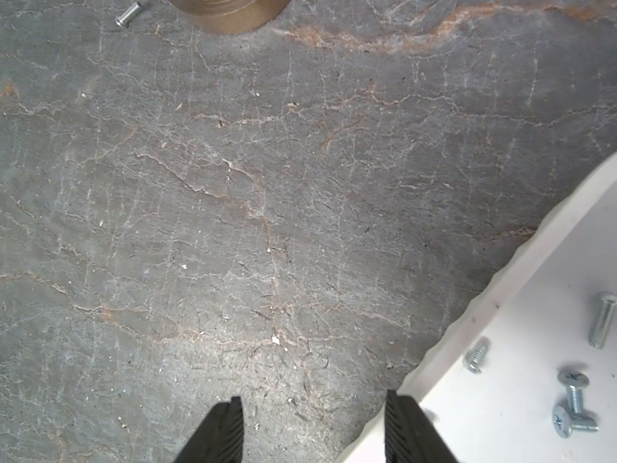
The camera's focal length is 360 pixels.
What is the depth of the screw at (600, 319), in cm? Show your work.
Physical size ≈ 2.4 cm
Edge pixels: (590, 345), (612, 293)
Apparent size = sqrt((612 - 590)^2 + (345 - 293)^2) = 56 px
Depth = focal length * physical size / apparent size = 360 * 2.4 / 56 = 15.4 cm
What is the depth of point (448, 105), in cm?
18.9
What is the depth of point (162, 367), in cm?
22.4
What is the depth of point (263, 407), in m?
0.206
